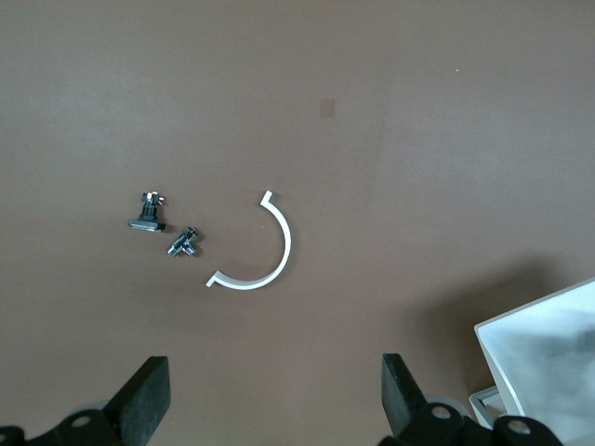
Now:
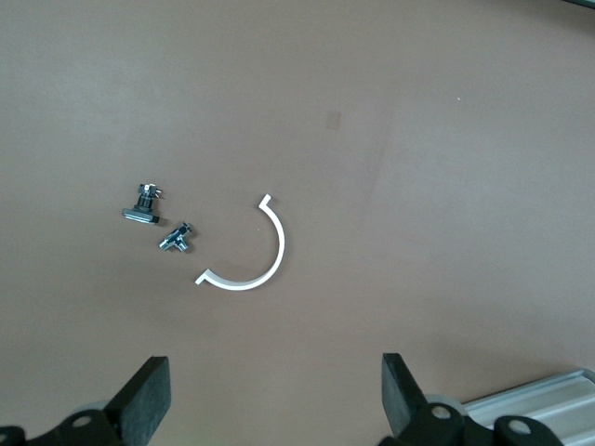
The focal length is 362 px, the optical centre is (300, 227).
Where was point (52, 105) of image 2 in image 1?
[51, 124]
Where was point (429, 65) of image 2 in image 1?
[423, 39]
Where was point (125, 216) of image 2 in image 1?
[131, 226]
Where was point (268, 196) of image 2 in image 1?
[269, 192]
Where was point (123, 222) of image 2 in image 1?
[129, 232]
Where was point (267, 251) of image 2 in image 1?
[274, 248]
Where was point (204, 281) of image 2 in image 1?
[215, 282]
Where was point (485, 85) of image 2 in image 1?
[484, 52]
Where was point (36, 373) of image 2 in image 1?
[66, 383]
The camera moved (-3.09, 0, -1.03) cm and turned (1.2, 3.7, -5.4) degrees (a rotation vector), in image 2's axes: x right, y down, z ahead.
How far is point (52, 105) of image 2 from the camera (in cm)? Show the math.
In image 1: (51, 124)
Lens distortion: small
Without the rotation = (51, 124) rotated by (-1.2, -3.7, 5.4) degrees = (28, 102)
Shift in x = 28 - 52 = -24 px
Pixels from centre = 28 - 300 = -272 px
Depth = (focal length * move right - pixels from centre * move ahead) / shift = (362 * (-3.09) - (-272) * (-1.03)) / (-24) = (-1118.58 - 280.16) / (-24) = -1398.74 / (-24) = 58.3 cm
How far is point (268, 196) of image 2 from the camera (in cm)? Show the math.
In image 1: (269, 192)
Lens distortion: small
Without the rotation = (269, 192) rotated by (-1.2, -3.7, 5.4) degrees = (249, 196)
Shift in x = 249 - 268 = -19 px
Pixels from centre = 249 - 300 = -51 px
Depth = (focal length * move right - pixels from centre * move ahead) / shift = (362 * (-3.09) - (-51) * (-1.03)) / (-19) = (-1118.58 - 52.53) / (-19) = -1171.11 / (-19) = 61.6 cm
